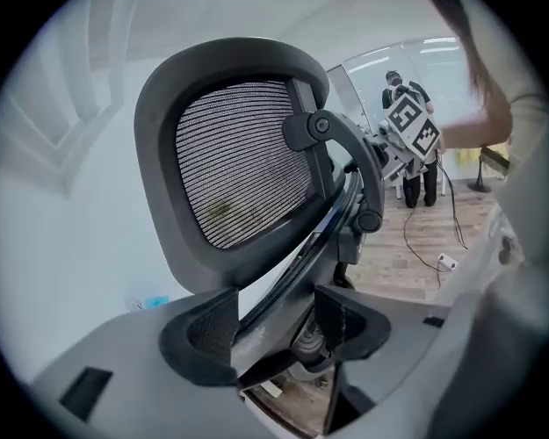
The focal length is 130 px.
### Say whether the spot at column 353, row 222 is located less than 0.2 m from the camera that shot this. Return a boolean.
true

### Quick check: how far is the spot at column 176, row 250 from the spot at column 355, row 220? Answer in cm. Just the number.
15

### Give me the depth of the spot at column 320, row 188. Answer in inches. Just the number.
5

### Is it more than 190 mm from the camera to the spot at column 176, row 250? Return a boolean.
false

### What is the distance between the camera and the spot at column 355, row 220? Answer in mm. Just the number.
111

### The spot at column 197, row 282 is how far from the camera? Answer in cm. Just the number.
9

